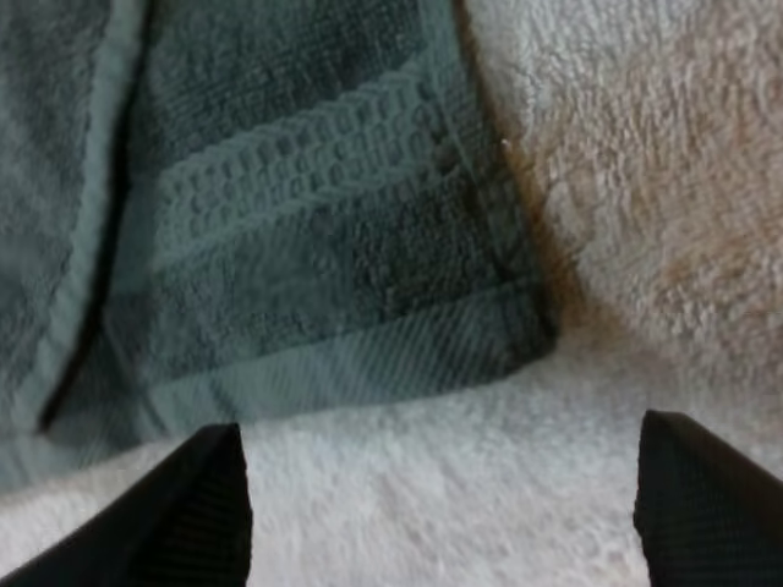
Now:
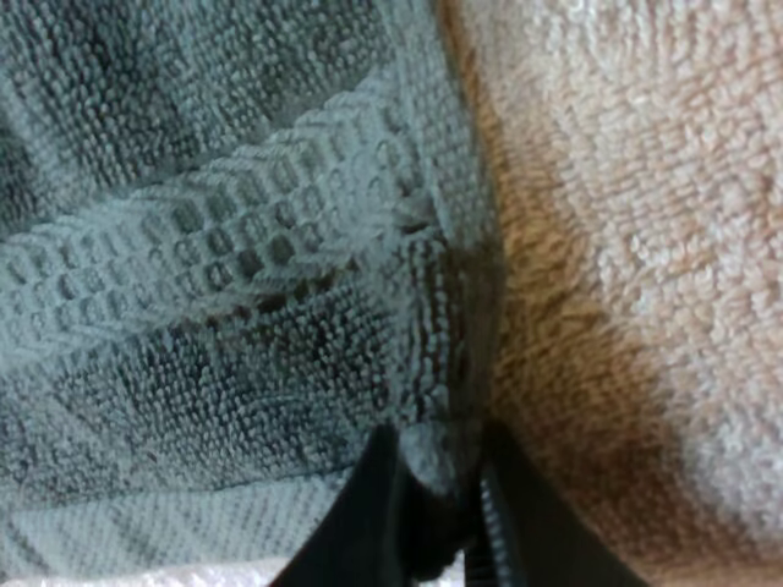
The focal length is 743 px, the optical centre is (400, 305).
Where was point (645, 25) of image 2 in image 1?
out of view
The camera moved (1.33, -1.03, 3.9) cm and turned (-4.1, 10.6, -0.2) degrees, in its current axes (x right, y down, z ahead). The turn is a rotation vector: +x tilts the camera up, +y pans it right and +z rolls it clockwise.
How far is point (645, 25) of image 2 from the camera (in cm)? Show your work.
Match in image 1: out of view, so can't triangulate
Depth by eye ≈ 9.1 cm
